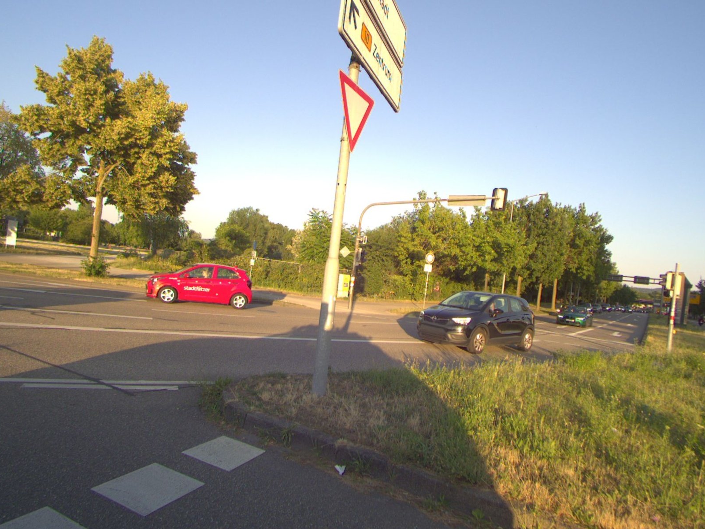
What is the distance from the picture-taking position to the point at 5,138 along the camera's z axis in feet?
87.9

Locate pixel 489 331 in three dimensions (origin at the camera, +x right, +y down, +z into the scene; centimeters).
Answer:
(356, 167, 1134)

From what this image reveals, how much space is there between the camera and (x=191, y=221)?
169 feet

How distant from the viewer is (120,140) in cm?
1766

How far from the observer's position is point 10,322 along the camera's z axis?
7.70 metres

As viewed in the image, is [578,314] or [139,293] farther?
[578,314]

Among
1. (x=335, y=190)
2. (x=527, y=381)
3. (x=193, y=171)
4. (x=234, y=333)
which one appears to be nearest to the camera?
(x=335, y=190)

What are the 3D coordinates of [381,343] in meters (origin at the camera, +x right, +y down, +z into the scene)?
(0.75, 1.96, 11.20)

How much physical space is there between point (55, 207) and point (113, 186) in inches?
121

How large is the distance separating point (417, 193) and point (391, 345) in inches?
947

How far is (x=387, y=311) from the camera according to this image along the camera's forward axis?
24192 millimetres

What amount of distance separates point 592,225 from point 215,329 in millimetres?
57232

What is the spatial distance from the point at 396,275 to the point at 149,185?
25.4m

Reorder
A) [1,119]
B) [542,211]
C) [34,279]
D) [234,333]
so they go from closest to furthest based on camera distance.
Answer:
[234,333], [34,279], [1,119], [542,211]

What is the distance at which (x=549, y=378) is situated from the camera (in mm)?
6966

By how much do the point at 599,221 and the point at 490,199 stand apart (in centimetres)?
4554

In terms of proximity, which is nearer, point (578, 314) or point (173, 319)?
point (173, 319)

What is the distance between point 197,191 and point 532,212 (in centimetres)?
3031

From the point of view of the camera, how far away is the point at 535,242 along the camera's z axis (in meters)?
39.7

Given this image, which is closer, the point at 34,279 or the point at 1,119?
the point at 34,279

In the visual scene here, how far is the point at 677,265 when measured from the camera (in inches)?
669

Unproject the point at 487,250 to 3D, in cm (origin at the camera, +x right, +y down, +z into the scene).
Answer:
(1000, -98, 3244)

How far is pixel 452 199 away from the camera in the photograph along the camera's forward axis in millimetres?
19904
